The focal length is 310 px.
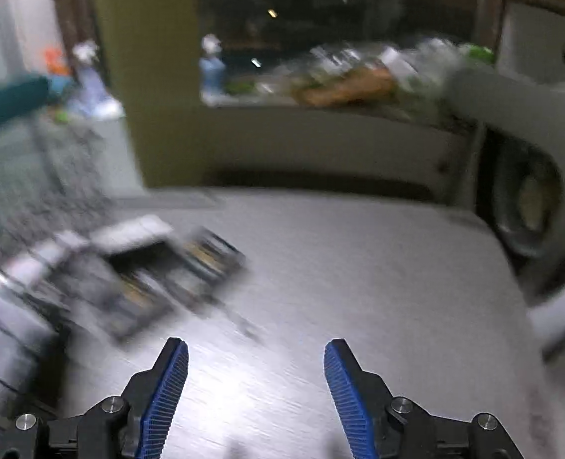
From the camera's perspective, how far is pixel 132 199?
35.1 cm

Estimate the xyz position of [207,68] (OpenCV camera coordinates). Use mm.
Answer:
(-206, -480, 794)

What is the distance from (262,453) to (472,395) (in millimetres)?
181

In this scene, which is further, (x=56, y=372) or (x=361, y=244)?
(x=361, y=244)

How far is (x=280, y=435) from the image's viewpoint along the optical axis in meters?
0.180

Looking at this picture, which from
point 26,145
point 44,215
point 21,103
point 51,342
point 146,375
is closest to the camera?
point 146,375

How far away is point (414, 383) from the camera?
208 mm

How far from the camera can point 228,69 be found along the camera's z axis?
33.65 inches

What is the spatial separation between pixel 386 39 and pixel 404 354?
36.09 inches

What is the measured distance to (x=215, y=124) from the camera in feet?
2.718

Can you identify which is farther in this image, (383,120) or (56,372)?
(383,120)

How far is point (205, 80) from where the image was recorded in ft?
2.651

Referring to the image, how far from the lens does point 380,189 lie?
3.066 feet

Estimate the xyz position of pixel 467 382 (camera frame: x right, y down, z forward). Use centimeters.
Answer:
(16.4, 12.4, 20.6)

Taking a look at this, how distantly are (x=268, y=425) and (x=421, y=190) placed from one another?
90.5 cm

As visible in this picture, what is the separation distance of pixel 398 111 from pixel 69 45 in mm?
1129

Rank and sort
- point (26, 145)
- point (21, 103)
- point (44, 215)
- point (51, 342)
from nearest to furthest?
point (51, 342) → point (21, 103) → point (44, 215) → point (26, 145)

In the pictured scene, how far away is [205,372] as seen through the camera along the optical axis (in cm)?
21.1

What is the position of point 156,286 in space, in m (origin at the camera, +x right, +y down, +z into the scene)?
(-0.105, 0.047, 0.240)

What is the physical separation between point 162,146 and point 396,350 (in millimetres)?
523

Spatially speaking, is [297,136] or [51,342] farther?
[297,136]

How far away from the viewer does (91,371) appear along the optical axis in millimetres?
199

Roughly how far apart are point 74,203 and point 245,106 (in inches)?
22.22
